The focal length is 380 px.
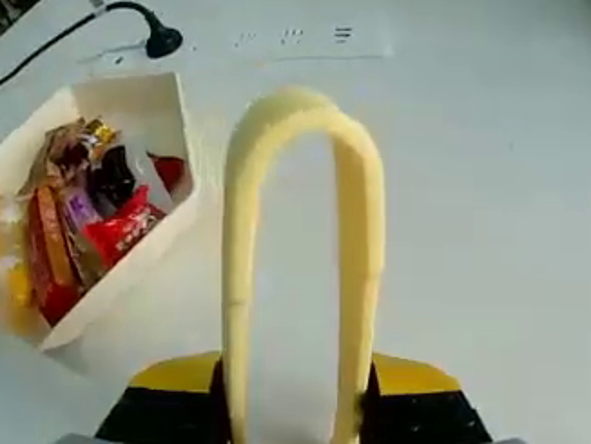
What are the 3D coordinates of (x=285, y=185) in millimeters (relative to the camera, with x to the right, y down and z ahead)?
(-6, -20, 210)

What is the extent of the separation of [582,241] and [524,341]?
6.6 centimetres

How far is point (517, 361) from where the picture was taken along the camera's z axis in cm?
13.8

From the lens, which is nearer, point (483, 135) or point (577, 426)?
point (577, 426)

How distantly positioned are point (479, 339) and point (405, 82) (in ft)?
0.57

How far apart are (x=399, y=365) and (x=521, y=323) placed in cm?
9.0

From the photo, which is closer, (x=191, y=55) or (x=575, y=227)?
(x=575, y=227)

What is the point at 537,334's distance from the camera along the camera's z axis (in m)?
0.14

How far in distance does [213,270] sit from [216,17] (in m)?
0.28

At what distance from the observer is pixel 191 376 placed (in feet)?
0.30

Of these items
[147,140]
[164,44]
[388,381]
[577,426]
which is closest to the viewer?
[388,381]

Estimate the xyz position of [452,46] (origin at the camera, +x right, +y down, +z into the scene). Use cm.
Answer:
(12.3, -13.4, 25.6)

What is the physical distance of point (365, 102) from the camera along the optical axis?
23.6cm

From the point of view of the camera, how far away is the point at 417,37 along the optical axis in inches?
10.54

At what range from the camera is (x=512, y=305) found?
15.2 cm

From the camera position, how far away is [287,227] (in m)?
0.20

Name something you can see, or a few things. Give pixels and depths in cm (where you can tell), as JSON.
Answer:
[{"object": "food", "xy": [73, 232], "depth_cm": 18.2}, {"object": "black cable", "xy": [48, 44]}, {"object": "big white table", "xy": [590, 205], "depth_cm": 16.7}]

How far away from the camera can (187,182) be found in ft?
0.67
